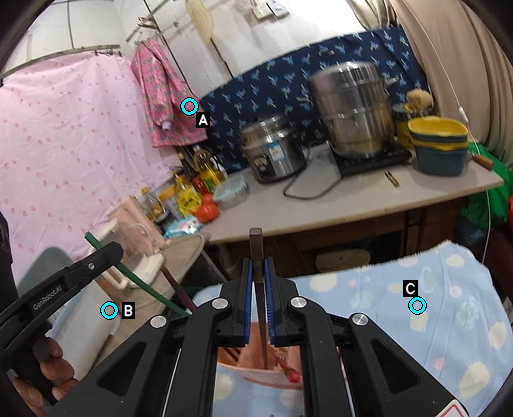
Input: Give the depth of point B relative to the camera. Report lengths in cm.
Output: 39.7
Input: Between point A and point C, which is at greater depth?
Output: point A
